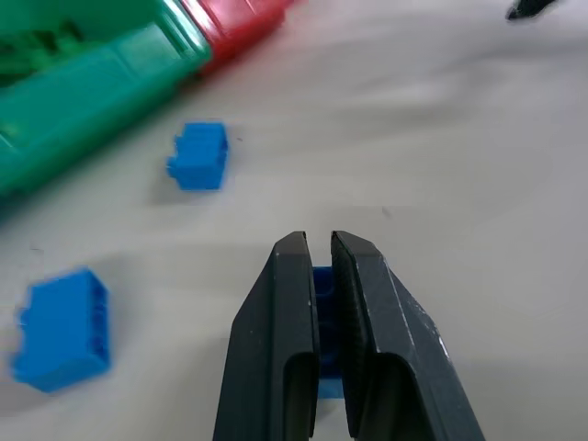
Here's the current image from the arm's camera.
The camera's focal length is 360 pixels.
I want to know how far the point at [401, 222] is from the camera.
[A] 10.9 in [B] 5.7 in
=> [B] 5.7 in
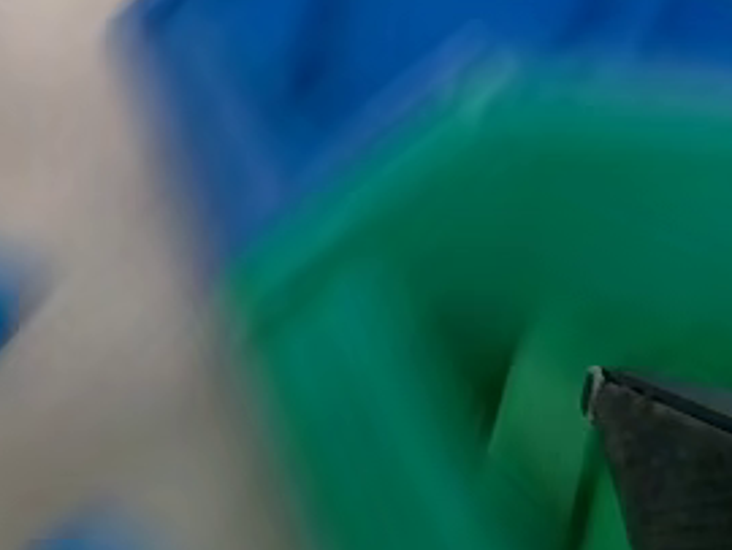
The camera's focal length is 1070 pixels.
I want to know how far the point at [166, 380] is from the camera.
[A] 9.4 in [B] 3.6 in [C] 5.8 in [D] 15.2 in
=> [A] 9.4 in
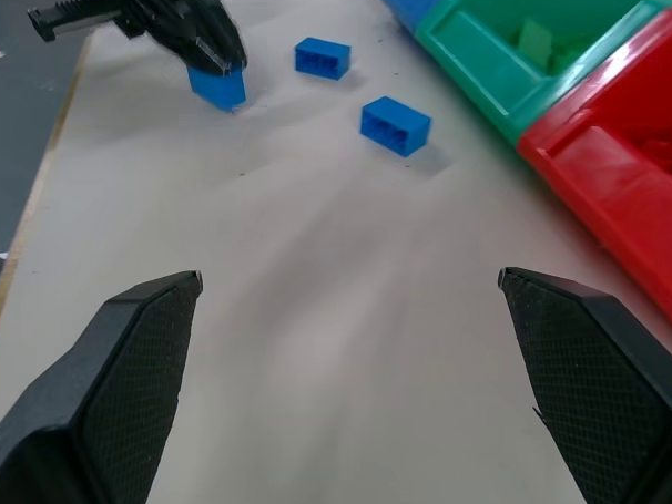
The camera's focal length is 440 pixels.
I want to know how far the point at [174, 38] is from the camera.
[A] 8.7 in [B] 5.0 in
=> [A] 8.7 in
